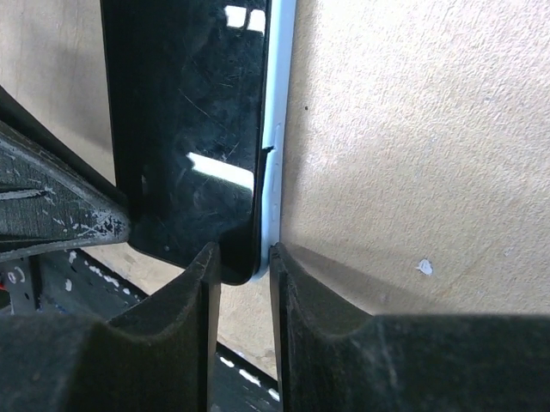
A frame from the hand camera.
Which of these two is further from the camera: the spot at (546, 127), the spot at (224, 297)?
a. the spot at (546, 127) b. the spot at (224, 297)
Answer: b. the spot at (224, 297)
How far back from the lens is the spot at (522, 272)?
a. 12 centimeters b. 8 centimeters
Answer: a. 12 centimeters
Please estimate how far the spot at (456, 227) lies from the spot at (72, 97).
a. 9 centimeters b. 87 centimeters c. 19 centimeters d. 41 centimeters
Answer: c. 19 centimeters
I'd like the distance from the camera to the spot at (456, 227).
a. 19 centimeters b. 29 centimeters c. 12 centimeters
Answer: c. 12 centimeters
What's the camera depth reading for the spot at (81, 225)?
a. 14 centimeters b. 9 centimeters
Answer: a. 14 centimeters
